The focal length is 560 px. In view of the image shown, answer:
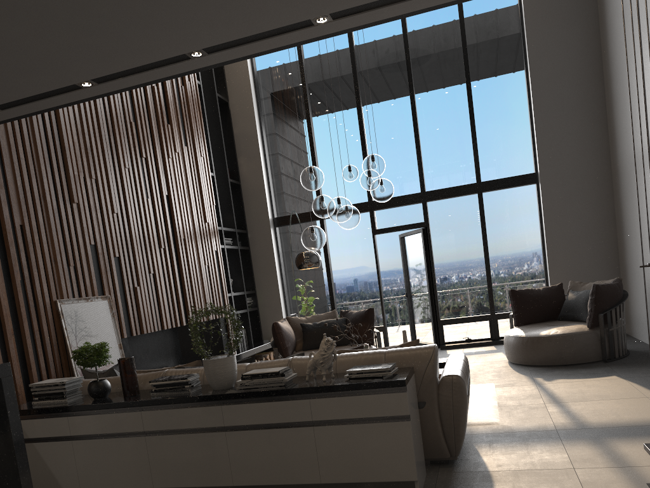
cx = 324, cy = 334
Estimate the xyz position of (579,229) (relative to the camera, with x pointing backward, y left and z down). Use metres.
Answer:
(-8.11, -3.71, -1.54)

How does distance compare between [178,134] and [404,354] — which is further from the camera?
[178,134]

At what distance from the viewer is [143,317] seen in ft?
19.8

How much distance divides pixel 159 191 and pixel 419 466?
4915 mm

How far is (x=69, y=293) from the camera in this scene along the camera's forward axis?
5.04 metres

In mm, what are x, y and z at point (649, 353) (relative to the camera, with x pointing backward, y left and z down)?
(-6405, -3743, 219)

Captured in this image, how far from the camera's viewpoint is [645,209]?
6.54 m

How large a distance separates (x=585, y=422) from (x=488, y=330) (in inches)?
189

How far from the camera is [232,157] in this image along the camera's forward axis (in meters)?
9.37

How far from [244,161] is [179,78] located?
210cm

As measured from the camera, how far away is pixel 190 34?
2.87 meters

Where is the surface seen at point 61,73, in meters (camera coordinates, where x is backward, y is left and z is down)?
(-3.13, 1.48, -1.47)

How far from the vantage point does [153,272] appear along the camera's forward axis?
6.39 m

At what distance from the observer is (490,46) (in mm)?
8382

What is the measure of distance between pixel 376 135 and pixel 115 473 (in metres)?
7.08

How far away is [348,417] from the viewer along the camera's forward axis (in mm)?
3213

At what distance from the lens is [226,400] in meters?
3.41

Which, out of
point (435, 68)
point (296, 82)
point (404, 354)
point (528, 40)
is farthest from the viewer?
point (296, 82)

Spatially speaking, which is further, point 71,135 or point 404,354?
point 71,135

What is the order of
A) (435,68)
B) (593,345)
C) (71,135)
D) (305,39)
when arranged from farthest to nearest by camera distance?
(435,68) → (593,345) → (71,135) → (305,39)

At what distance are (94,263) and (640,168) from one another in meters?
6.20

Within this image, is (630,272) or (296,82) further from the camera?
(296,82)

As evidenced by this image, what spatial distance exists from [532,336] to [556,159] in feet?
10.4
